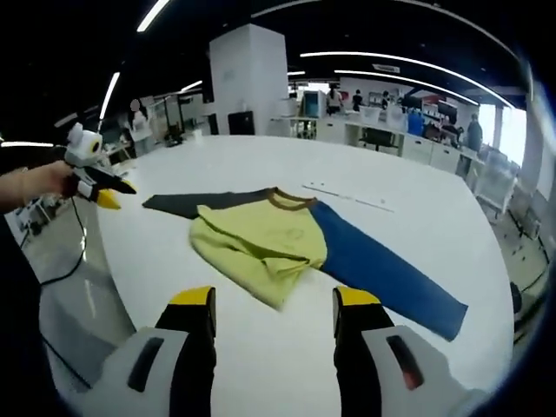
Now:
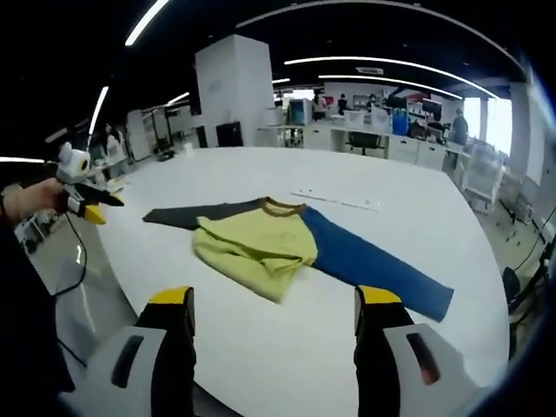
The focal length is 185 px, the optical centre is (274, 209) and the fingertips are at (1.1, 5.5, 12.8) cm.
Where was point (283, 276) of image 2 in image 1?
[286, 279]
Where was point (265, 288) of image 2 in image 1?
[264, 291]
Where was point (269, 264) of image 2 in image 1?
[271, 264]
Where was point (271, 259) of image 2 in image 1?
[274, 258]
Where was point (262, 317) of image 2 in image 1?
[259, 324]
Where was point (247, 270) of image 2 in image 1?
[246, 269]
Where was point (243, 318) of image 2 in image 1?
[237, 323]
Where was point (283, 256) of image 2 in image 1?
[288, 256]
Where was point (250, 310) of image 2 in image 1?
[246, 314]
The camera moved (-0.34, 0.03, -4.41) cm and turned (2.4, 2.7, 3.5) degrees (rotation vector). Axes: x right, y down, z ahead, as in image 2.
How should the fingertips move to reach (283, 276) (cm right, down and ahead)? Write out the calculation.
Same point in image 1: (286, 279)
Lens distortion: small
Without the rotation = (286, 279) rotated by (-2.4, -2.7, -3.5) degrees = (282, 287)
Disparity in y = 287 - 276 = 11 px
Pixels from centre = 287 - 209 = 78 px
Depth = (focal length * move down - pixels from centre * move ahead) / disparity = (185 * 0.03 - 78 * (-4.41)) / 11 = (5.55 - (-343.98)) / 11 = 349.53 / 11 = 31.8 cm
Right of the camera ≈ 1.6 cm
Down from the camera ≈ 12.2 cm
From the fingertips = (right, down, depth) - fingertips = (1.6, 12.2, 31.8) - (1.1, 5.5, 12.8) = (0.5, 6.7, 19.0) cm
If I closed now, would that point be between the fingertips? no
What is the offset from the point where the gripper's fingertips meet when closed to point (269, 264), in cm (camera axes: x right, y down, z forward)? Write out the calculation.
Same point in image 1: (271, 264)
Lens distortion: small
Without the rotation = (271, 264) rotated by (-2.4, -2.7, -3.5) degrees = (266, 273)
Disparity in y = 273 - 264 = 9 px, too small to triangulate
Depth by eye ≈ 32.9 cm
Right of the camera ≈ -0.9 cm
Down from the camera ≈ 10.2 cm
From the fingertips = (right, down, depth) - fingertips = (-0.9, 10.2, 32.9) - (1.1, 5.5, 12.8) = (-2.0, 4.7, 20.1) cm
If I closed now, would that point be between the fingertips? no
